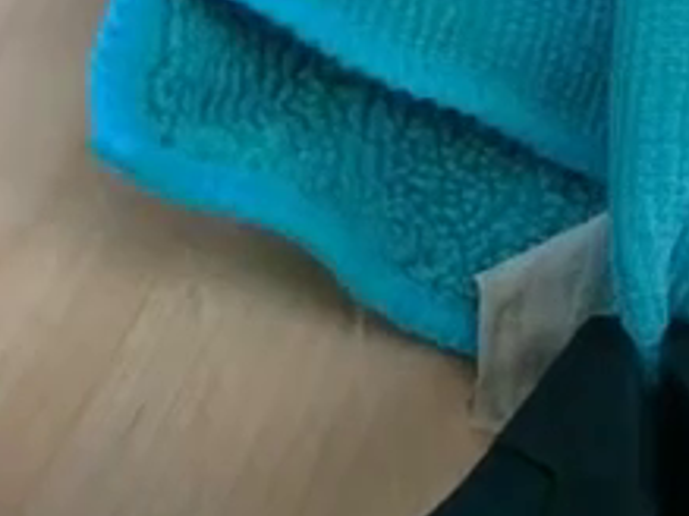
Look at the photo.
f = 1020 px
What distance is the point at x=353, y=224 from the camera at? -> 10.5 cm.
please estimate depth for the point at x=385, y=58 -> 10.6 cm.
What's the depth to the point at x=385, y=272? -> 10.6 cm.
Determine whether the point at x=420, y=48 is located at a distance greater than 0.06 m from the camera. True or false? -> True.
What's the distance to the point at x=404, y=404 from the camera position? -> 10.7 cm.
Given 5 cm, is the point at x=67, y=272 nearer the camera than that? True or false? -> False.
